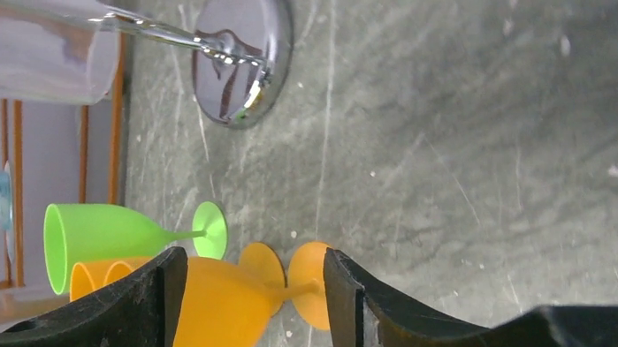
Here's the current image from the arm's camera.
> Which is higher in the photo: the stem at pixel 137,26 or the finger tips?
the stem at pixel 137,26
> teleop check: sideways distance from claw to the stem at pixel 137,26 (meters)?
left by 0.094
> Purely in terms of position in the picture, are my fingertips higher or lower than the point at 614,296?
higher
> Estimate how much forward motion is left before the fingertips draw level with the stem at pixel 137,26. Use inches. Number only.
8.1
